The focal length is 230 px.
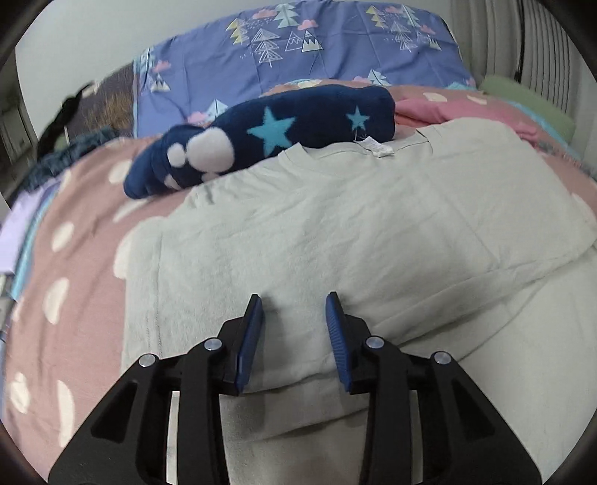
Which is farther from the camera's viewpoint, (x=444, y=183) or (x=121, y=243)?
(x=121, y=243)

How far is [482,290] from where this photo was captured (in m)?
0.100

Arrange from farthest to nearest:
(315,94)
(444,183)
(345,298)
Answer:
1. (315,94)
2. (444,183)
3. (345,298)

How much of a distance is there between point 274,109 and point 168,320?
22.9cm

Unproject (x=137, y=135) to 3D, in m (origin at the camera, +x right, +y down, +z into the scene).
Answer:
(-0.559, -0.379, 0.604)

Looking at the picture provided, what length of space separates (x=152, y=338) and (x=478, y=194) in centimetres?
25.9

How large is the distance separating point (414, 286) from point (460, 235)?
57 mm

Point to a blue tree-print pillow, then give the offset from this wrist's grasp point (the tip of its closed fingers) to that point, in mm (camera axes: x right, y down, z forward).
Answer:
(298, 48), offset (10, -753, 495)

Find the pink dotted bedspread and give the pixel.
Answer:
(75, 208)

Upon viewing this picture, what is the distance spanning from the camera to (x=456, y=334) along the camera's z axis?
8.9cm

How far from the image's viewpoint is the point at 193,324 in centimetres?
11.3

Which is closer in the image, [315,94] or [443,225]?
[443,225]

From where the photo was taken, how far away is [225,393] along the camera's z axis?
62 mm

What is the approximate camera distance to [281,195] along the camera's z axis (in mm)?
178

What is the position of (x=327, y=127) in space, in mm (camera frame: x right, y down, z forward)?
(34, -126, 228)

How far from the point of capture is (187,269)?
140 millimetres

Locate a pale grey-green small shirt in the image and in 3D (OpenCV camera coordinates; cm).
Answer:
[335,224], at (2.6, -1.2, 14.9)

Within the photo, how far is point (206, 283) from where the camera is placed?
0.428 ft

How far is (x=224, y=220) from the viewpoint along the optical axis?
6.59 inches

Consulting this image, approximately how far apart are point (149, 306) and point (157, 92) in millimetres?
892
